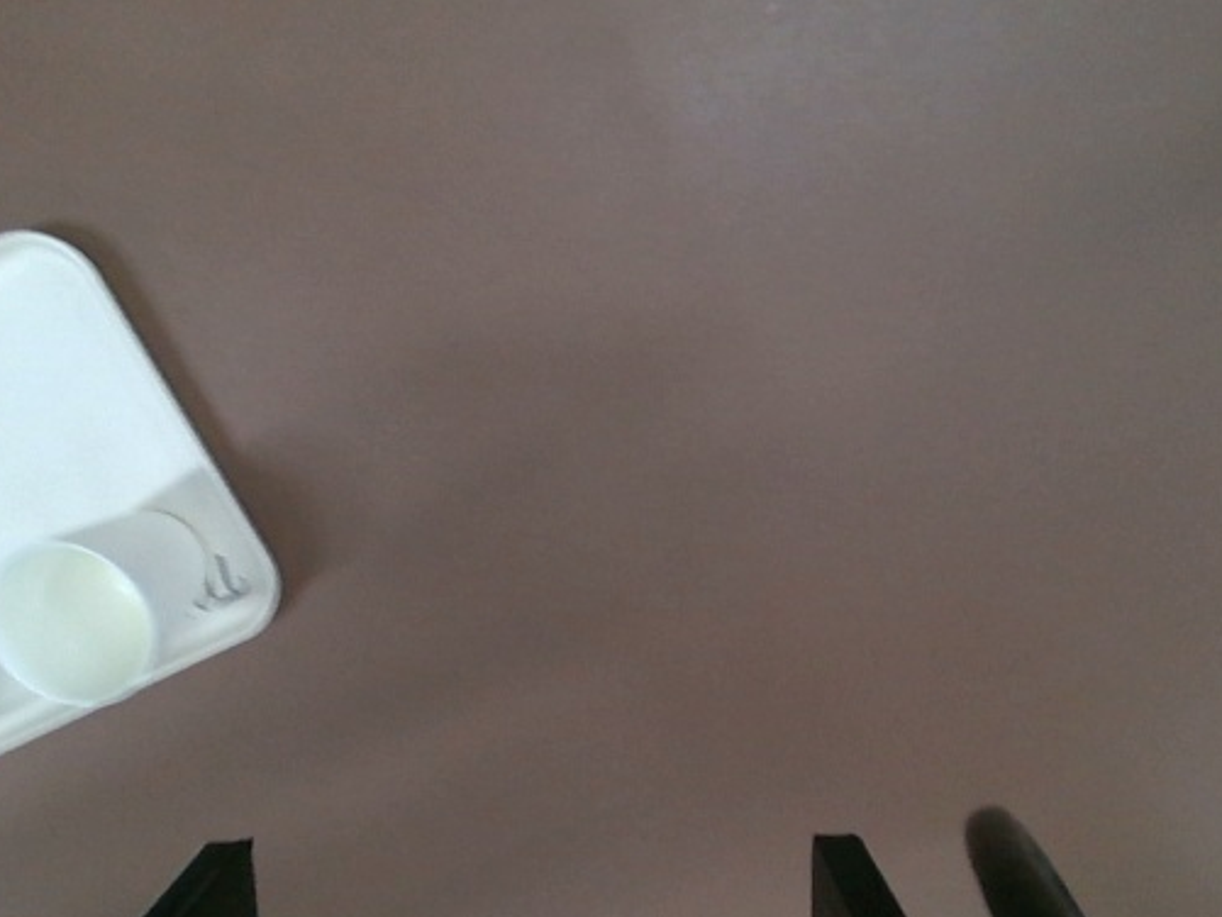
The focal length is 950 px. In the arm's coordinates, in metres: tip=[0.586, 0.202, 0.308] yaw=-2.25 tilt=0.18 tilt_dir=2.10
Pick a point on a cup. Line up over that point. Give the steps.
Cup: at (84, 608)
Going straight down, the gripper lands at: (609, 448)
Offset right in the image ≈ -0.241 m
Offset up in the image ≈ -0.062 m
Image right, in the arm's axes = (cos(yaw), sin(yaw)) = (cos(-2.25), sin(-2.25)) = (-0.628, -0.778)
Image up, in the arm's axes = (-sin(yaw), cos(yaw)) = (0.778, -0.628)
Move = offset right * image right + offset up * image up = -0.241 * (-0.628, -0.778) + (-0.062) * (0.778, -0.628) = (0.103, 0.226) m
Target = tip + move = (0.586, 0.202) + (0.103, 0.226) = (0.689, 0.428) m
Length of the move = sqrt(0.103^2 + 0.226^2) = 0.248 m
Lined up before moving (within 0.02 m)? 0.248 >= 0.02, so no
